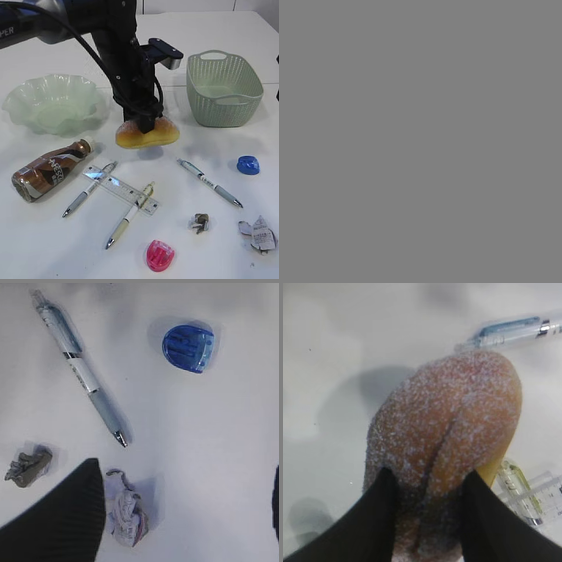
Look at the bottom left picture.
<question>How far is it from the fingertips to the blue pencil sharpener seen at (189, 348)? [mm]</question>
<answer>Close to 186 mm.</answer>
